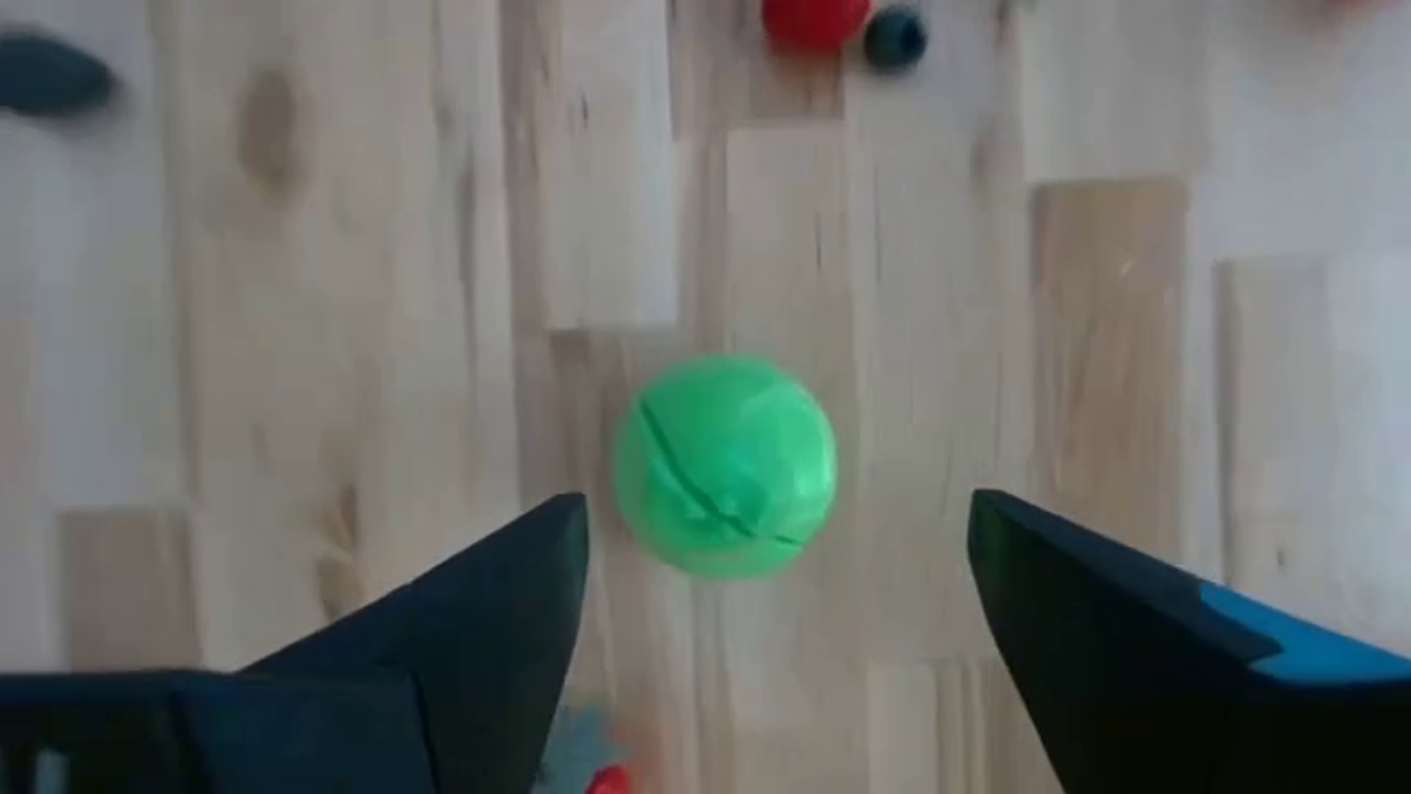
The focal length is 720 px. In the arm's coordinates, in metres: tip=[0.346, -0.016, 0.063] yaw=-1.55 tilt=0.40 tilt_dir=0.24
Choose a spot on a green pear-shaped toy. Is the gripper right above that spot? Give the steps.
Green pear-shaped toy: at (726, 468)
Spot straight below the gripper: (786, 503)
Error right in the picture ≈ -0.011 m
Error up in the picture ≈ 0.006 m
Picture right, in the arm's axes = (cos(yaw), sin(yaw)) = (cos(-1.55), sin(-1.55)) = (0.021, -1.000)
Picture up, in the arm's axes = (-sin(yaw), cos(yaw)) = (1.000, 0.021)
Move = error right · picture right + error up · picture up = -0.011 · (0.021, -1.000) + 0.006 · (1.000, 0.021) = (0.006, 0.011) m
New position = tip + move = (0.346, -0.016) + (0.006, 0.011) = (0.352, -0.005) m
Distance to move = √(0.006² + 0.011²) = 0.013 m
Lined up (within 0.02 m)? 0.013 < 0.02, so yes
